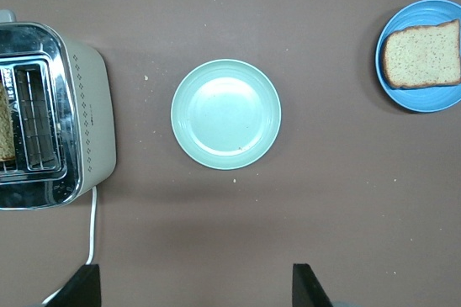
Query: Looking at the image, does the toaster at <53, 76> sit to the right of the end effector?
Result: No
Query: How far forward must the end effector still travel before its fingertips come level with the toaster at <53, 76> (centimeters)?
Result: The toaster at <53, 76> is 26.7 cm ahead.
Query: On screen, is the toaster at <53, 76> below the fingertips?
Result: No.
